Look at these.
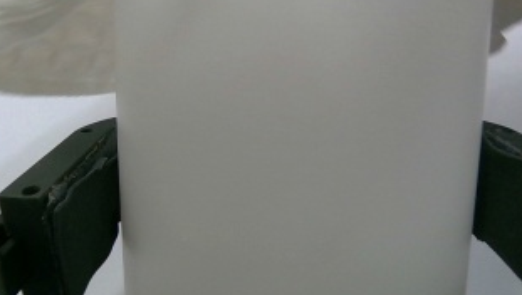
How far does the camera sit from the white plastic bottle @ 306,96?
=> 5.9 cm
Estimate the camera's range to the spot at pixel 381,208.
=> 6.3 cm
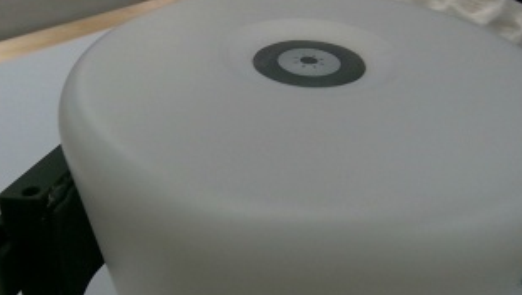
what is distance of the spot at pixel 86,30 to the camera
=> 40.6 cm
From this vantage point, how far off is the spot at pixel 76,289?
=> 8.3 cm
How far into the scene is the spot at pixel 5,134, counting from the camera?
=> 25.6 cm
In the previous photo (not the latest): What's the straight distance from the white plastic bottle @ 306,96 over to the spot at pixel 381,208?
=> 2.3 cm
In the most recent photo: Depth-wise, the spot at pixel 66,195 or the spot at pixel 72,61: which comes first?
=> the spot at pixel 66,195
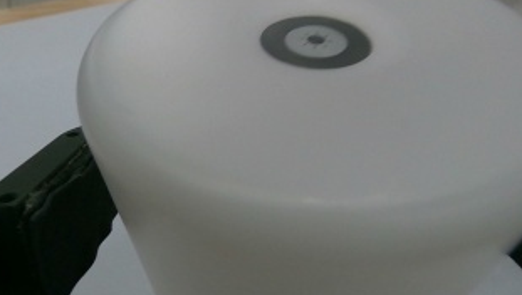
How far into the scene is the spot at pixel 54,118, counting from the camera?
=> 22.7 cm
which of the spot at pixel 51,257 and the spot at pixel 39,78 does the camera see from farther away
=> the spot at pixel 39,78
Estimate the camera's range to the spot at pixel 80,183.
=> 7.3 cm
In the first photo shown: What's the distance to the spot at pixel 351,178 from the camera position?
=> 6.1 cm
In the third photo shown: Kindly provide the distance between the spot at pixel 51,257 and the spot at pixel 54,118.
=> 18.7 cm
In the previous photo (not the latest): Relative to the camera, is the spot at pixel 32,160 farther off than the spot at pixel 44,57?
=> no
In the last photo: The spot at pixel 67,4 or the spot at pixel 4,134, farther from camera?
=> the spot at pixel 67,4
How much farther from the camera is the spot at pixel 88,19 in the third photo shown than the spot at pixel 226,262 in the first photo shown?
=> 25.2 cm
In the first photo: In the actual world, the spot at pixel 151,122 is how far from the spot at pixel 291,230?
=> 3.1 cm
